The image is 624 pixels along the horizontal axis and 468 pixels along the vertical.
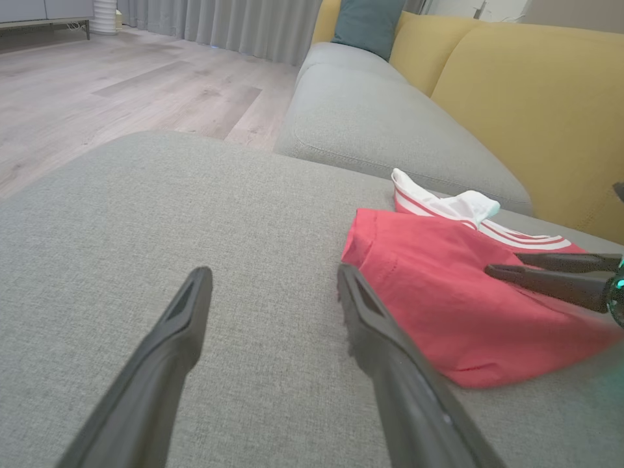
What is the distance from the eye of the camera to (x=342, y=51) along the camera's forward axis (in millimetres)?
2052

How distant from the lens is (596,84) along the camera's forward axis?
0.71m

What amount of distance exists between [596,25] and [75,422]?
5.551 feet

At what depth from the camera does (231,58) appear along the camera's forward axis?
2.96 metres

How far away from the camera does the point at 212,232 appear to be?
0.890 feet

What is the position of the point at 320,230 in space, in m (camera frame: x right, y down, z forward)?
(0.008, -0.003, 0.313)

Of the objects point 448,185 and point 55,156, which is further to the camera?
point 55,156

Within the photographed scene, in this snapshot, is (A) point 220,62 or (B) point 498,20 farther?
(A) point 220,62

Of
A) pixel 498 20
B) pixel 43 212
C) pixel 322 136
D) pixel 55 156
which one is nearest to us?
pixel 43 212

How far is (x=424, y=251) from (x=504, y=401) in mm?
114

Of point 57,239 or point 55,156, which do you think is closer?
point 57,239

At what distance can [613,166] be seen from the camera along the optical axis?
0.63 meters

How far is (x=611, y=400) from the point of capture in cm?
24.2

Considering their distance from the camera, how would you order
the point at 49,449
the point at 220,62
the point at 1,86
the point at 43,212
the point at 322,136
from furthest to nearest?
1. the point at 220,62
2. the point at 1,86
3. the point at 322,136
4. the point at 43,212
5. the point at 49,449

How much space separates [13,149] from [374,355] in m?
1.33

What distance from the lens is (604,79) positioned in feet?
2.27

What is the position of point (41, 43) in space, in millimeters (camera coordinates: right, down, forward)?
(-1873, -1345, 1980)

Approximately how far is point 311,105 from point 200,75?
1.78 meters

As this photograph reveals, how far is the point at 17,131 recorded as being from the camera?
1.01 metres

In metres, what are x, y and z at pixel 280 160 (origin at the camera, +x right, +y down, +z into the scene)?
(-0.045, -0.102, 0.445)

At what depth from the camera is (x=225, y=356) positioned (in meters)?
0.19

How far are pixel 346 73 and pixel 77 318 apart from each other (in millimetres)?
1341

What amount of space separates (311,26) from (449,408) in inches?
150.26
